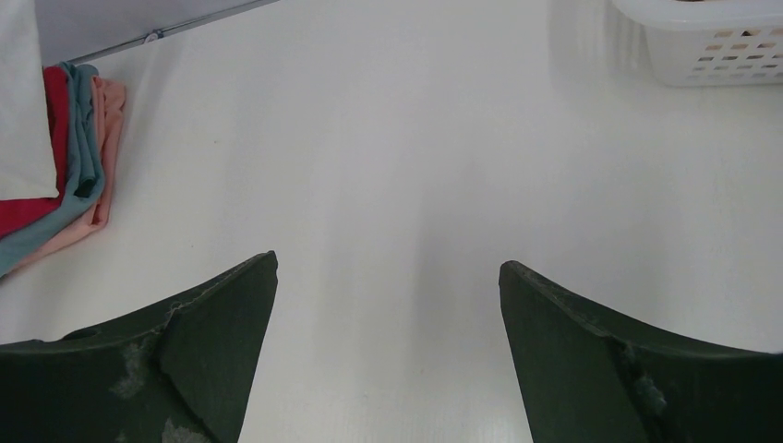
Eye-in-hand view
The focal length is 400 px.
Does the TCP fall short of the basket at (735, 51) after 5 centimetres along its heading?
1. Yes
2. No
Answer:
1. Yes
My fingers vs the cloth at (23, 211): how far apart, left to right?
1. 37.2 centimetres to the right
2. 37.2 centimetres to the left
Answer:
2. 37.2 centimetres to the left
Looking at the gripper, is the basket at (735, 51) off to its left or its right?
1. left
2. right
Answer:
2. right
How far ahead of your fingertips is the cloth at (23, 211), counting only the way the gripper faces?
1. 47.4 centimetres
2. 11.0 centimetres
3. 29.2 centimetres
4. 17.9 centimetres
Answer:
4. 17.9 centimetres
